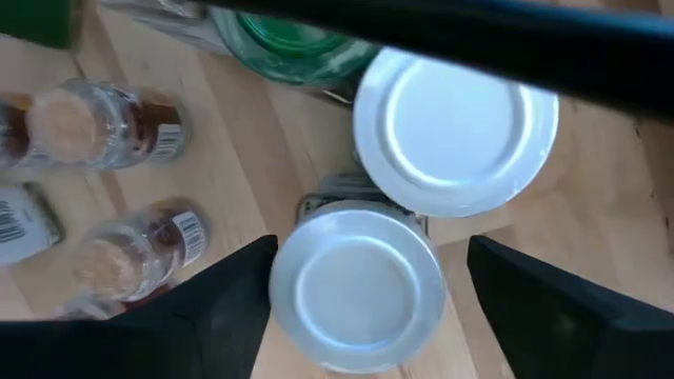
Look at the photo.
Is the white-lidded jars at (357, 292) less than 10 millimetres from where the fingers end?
No
